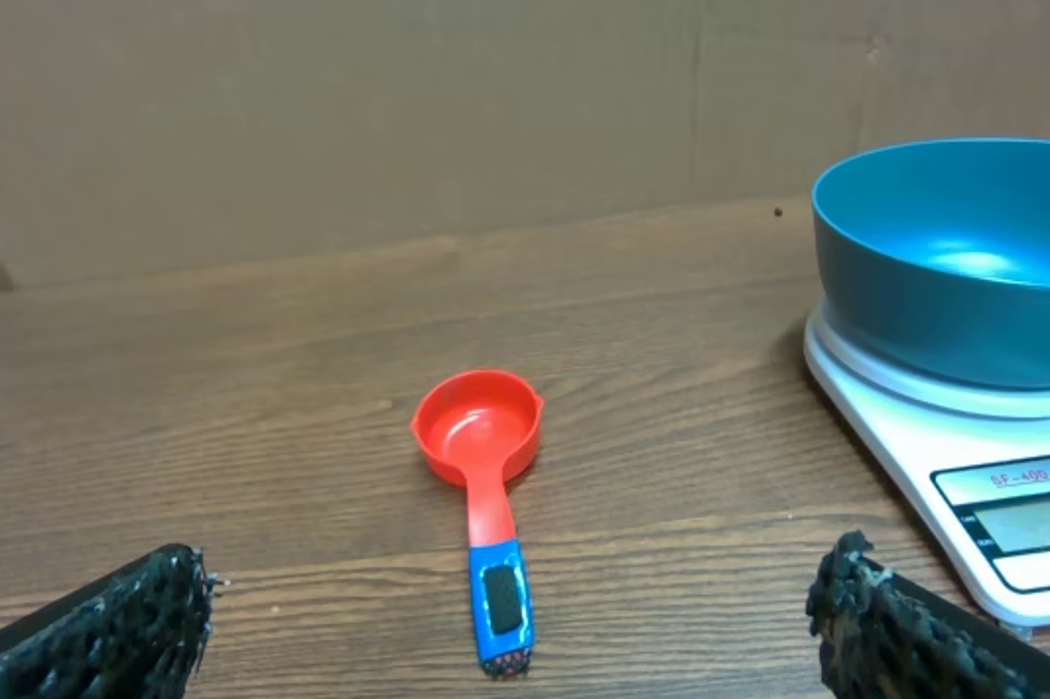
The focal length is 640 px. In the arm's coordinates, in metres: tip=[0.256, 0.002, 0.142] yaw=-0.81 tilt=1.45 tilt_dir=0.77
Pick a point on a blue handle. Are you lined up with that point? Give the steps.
Blue handle: at (503, 599)
Going straight down, the gripper lands: below the image
Offset right in the image ~ -0.020 m
Offset up in the image ~ 0.094 m
Image right, in the arm's axes = (cos(yaw), sin(yaw)) = (cos(-0.81), sin(-0.81)) = (0.689, -0.724)
Image up, in the arm's axes = (-sin(yaw), cos(yaw)) = (0.724, 0.689)
Move = offset right * image right + offset up * image up = -0.020 * (0.689, -0.724) + 0.094 * (0.724, 0.689) = (0.054, 0.079) m
Target = tip + move = (0.256, 0.002) + (0.054, 0.079) = (0.310, 0.081) m
Distance to move = sqrt(0.054**2 + 0.079**2) = 0.096 m
Lined up (within 0.02 m)? 0.096 >= 0.02, so no
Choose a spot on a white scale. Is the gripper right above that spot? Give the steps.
White scale: at (1011, 516)
Going straight down, the gripper lands: below the image
Offset right in the image ~ 0.180 m
Offset up in the image ~ 0.111 m
Image right, in the arm's axes = (cos(yaw), sin(yaw)) = (cos(-0.81), sin(-0.81)) = (0.689, -0.724)
Image up, in the arm's axes = (-sin(yaw), cos(yaw)) = (0.724, 0.689)
Move = offset right * image right + offset up * image up = 0.180 * (0.689, -0.724) + 0.111 * (0.724, 0.689) = (0.204, -0.054) m
Target = tip + move = (0.256, 0.002) + (0.204, -0.054) = (0.460, -0.052) m
Distance to move = sqrt(0.204**2 + (-0.054)**2) = 0.211 m
Lined up (within 0.02 m)? 0.211 >= 0.02, so no
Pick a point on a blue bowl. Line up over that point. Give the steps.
Blue bowl: at (982, 258)
Going straight down, the gripper lands: below the image
Offset right in the image ~ 0.251 m
Offset up in the image ~ 0.266 m
Image right, in the arm's axes = (cos(yaw), sin(yaw)) = (cos(-0.81), sin(-0.81)) = (0.689, -0.724)
Image up, in the arm's axes = (-sin(yaw), cos(yaw)) = (0.724, 0.689)
Move = offset right * image right + offset up * image up = 0.251 * (0.689, -0.724) + 0.266 * (0.724, 0.689) = (0.366, 0.002) m
Target = tip + move = (0.256, 0.002) + (0.366, 0.002) = (0.622, 0.004) m
Distance to move = sqrt(0.366**2 + 0.002**2) = 0.366 m
Lined up already (within 0.02 m)? 0.366 >= 0.02, so no
